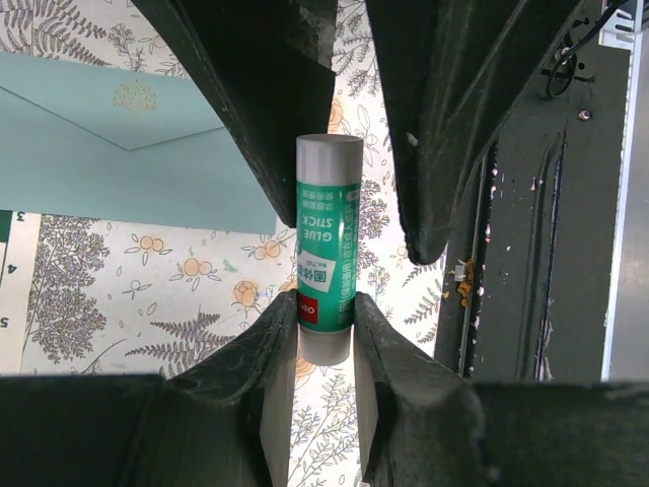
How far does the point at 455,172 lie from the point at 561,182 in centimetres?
31.5

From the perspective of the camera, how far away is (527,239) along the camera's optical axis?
1.189 feet

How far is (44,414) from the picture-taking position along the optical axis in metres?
0.03

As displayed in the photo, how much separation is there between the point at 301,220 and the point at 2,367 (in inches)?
11.42

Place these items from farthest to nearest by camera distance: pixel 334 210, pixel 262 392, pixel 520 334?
pixel 520 334 > pixel 334 210 > pixel 262 392

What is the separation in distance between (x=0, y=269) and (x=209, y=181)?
15.5 cm

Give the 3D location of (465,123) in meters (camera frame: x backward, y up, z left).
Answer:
(-0.102, 0.028, -0.033)

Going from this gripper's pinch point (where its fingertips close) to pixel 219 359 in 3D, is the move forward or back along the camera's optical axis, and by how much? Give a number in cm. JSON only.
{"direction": "back", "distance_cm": 6.1}

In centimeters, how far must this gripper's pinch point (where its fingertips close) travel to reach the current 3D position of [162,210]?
21.3

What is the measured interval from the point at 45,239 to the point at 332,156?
27.6 centimetres

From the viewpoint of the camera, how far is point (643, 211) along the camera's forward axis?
0.38 m

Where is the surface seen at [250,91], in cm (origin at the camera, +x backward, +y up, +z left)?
(-11.7, 4.0, 1.9)

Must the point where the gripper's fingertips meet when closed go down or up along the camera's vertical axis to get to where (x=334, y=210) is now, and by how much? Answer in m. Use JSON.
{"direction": "up", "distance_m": 0.030}

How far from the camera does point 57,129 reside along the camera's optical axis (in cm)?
31.1

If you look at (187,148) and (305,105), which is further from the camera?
(187,148)

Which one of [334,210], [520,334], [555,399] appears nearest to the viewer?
[555,399]

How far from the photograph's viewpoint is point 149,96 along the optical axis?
321 mm

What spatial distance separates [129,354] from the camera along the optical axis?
31.4 centimetres

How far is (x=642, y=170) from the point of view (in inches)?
14.98

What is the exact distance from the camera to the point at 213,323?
12.74 inches

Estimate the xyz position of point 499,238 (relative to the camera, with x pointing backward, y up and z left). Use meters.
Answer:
(-0.359, 0.004, -0.146)

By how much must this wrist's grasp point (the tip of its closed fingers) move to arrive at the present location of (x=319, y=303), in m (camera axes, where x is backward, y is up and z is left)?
(0.014, 0.002, 0.002)

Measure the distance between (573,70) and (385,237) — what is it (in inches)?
8.66

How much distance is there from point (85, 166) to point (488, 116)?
29.5 centimetres

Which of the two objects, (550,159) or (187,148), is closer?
(187,148)

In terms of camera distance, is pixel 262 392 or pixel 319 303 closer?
pixel 262 392

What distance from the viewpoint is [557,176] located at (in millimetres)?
368
